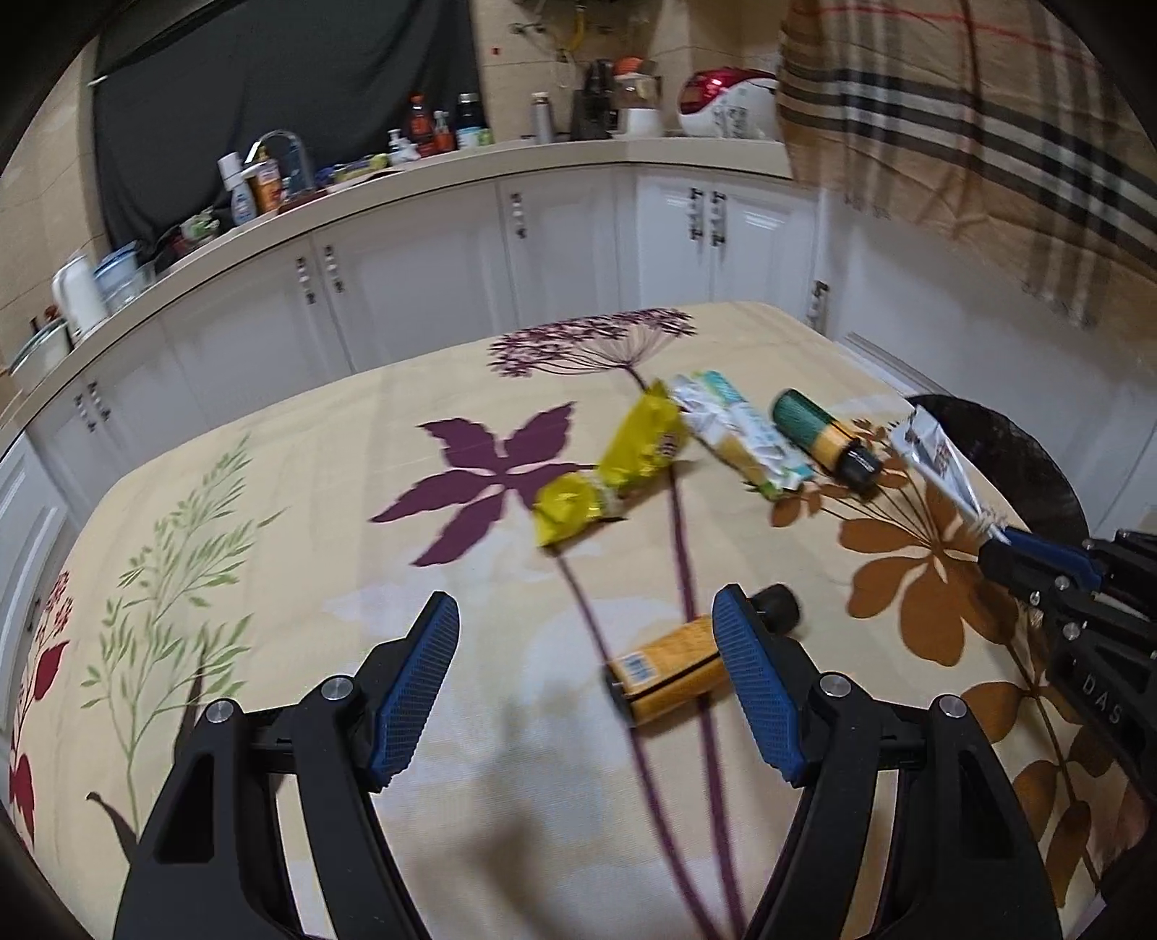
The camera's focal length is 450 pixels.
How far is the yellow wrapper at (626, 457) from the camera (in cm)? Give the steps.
Physical size ≈ 8.6 cm
Edges: (538, 540), (678, 409)
Size in the image = √((678 − 538)² + (540 − 409)²) = 192 px
Depth = focal length × physical size / size in the image = 450 × 8.6 / 192 = 20.2 cm
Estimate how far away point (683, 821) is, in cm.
10.4
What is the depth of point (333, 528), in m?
0.207
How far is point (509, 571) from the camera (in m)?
0.181
